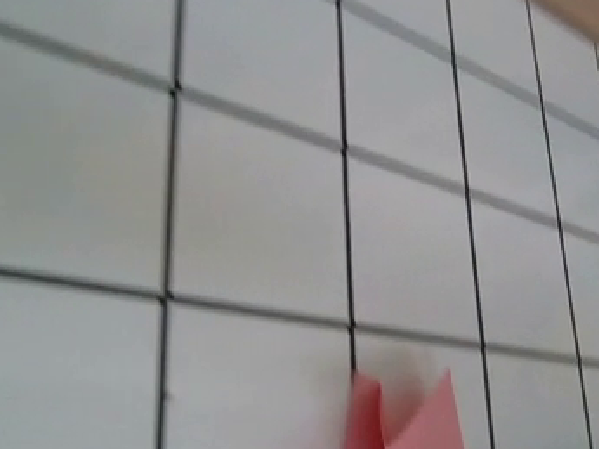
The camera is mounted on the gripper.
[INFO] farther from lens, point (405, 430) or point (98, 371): Point (405, 430)
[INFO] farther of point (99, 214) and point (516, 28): Point (516, 28)
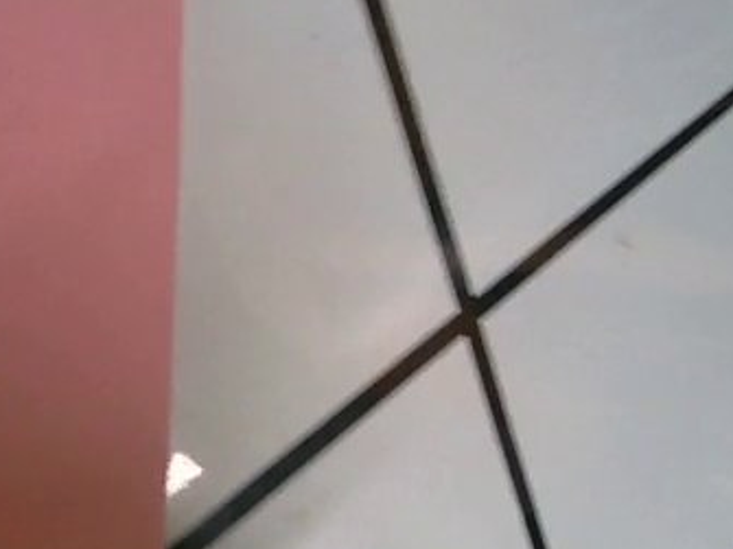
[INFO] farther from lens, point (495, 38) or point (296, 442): Point (495, 38)
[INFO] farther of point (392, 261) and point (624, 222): Point (624, 222)
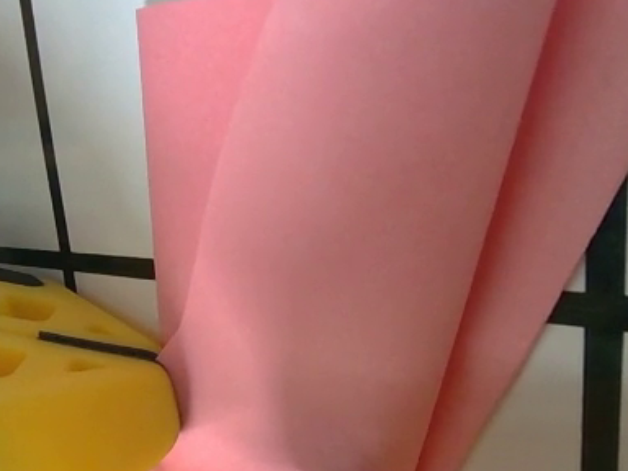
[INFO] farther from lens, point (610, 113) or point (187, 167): Point (187, 167)
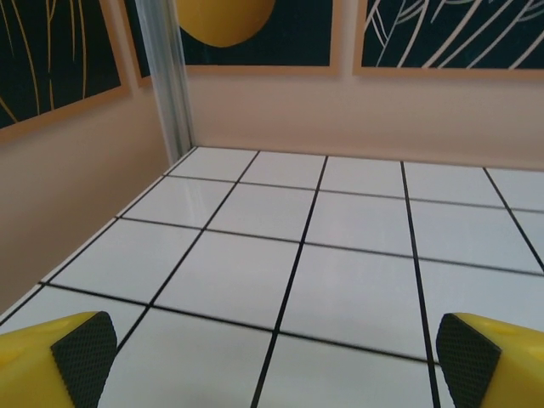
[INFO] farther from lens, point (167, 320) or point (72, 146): Point (72, 146)
